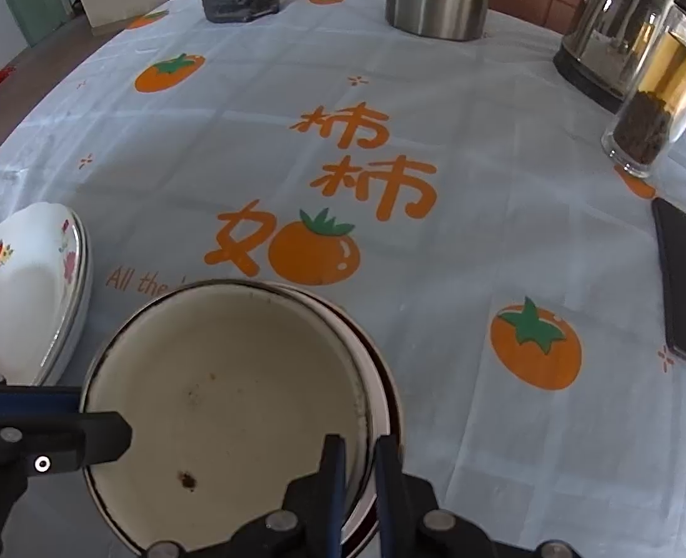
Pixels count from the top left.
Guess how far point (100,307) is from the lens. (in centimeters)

approx. 22.7 cm

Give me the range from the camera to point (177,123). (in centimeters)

approx. 32.3 cm

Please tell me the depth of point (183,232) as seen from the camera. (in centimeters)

approx. 25.3 cm

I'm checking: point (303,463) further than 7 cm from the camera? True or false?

true

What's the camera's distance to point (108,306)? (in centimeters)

approx. 22.7 cm

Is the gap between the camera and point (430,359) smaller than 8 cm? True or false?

false

